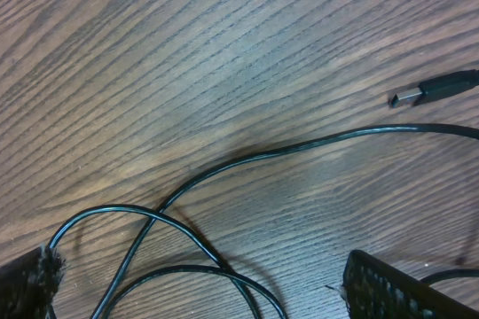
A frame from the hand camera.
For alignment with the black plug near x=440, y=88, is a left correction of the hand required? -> no
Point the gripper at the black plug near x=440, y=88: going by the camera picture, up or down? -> up
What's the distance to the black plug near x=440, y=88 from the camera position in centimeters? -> 16 centimetres
